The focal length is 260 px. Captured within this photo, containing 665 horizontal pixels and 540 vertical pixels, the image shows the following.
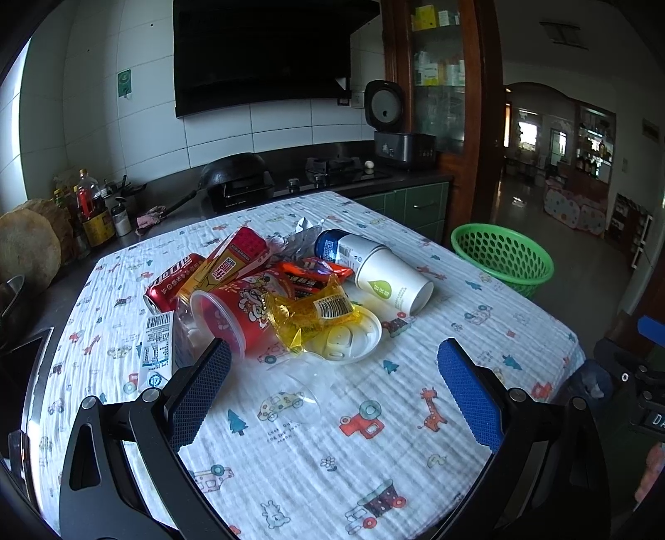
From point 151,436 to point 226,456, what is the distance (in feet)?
0.605

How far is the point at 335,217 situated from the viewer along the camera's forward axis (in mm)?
623

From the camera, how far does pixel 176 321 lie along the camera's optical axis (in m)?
0.249

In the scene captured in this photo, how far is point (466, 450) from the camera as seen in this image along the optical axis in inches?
6.46

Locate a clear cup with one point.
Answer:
(299,391)

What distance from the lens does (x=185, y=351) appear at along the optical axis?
9.46 inches

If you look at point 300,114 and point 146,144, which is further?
point 300,114

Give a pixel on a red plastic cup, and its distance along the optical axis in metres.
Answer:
(233, 312), 0.239 metres

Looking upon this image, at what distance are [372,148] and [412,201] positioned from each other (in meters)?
0.571

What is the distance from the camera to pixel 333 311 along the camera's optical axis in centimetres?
25.3

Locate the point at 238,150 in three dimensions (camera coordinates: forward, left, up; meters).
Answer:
(1.103, 0.469, 0.574)

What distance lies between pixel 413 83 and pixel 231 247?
1.483m

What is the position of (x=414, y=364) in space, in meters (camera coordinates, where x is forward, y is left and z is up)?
(0.257, -0.087, -0.105)

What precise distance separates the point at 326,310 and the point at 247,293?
0.088m

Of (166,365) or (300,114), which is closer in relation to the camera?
(166,365)

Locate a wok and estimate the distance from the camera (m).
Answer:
[233, 170], 0.874 m

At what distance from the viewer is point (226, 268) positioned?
31.1cm

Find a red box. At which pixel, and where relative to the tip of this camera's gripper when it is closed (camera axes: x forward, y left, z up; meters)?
(237, 257), offset (0.192, 0.128, 0.049)

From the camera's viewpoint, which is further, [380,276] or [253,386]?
[380,276]

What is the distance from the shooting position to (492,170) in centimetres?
113.6

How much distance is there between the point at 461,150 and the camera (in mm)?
1120

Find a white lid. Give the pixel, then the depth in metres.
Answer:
(349, 337), 0.288 metres

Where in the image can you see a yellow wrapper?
(316, 312)
